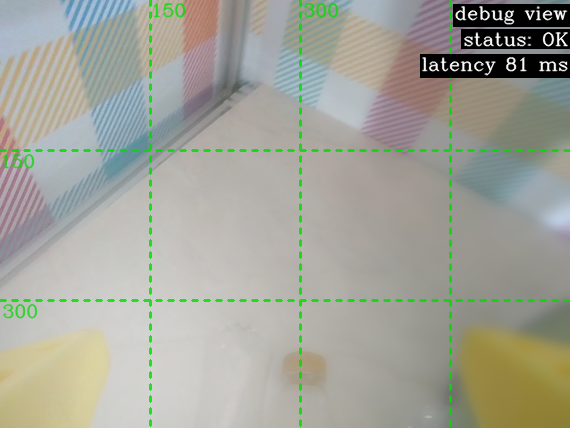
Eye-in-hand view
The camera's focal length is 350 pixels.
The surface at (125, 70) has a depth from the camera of 41 centimeters.
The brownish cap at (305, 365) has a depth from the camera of 31 centimeters.
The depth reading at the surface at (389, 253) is 45 centimeters.
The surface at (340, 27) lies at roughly 51 centimeters from the camera.
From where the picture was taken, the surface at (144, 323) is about 34 centimeters away.
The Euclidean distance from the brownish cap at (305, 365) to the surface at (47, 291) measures 26 centimeters.
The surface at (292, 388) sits 33 centimeters from the camera.
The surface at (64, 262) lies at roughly 36 centimeters from the camera.
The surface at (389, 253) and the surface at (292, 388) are 21 centimeters apart.
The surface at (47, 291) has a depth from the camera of 34 centimeters.
